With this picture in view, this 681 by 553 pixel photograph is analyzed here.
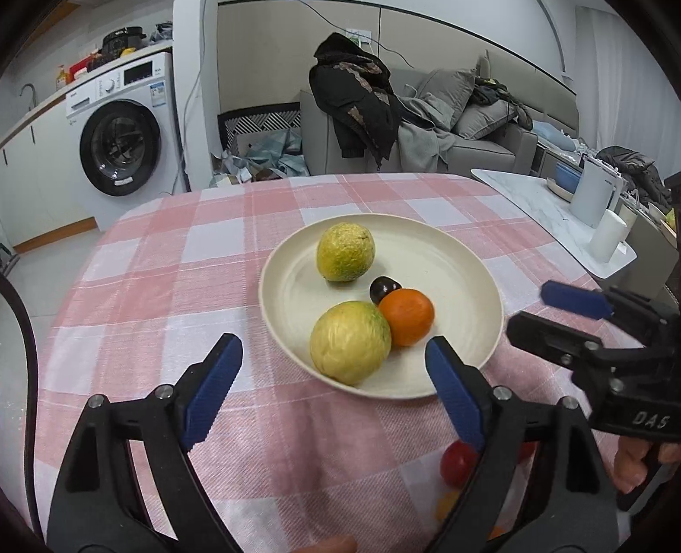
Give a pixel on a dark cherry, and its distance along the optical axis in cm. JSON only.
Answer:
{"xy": [383, 288], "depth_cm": 20.7}

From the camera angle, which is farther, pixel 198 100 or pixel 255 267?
pixel 198 100

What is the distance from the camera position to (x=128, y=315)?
0.20 m

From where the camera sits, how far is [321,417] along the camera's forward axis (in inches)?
6.14

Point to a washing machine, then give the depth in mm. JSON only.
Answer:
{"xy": [120, 141], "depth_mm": 946}

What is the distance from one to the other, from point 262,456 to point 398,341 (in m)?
0.12

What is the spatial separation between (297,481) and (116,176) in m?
1.61

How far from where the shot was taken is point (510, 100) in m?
1.11

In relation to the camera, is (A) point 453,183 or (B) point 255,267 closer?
(B) point 255,267

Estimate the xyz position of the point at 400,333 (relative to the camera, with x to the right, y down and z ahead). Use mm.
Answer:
(41, 39, 175)

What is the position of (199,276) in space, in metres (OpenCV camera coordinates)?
(-0.143, 0.001, 0.244)

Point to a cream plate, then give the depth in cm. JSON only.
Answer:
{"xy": [462, 271], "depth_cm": 23.9}

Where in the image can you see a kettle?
[596,197]

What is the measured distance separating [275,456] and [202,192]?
0.41 m

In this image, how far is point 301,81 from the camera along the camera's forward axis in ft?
5.06

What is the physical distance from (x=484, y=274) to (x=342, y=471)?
0.648 feet

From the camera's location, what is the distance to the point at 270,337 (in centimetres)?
20.0

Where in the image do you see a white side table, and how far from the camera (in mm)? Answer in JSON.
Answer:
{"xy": [535, 197], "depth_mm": 728}

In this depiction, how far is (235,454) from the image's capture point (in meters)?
0.13

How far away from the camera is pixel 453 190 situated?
43.1 cm

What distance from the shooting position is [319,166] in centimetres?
123.5

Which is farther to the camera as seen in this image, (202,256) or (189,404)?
(202,256)
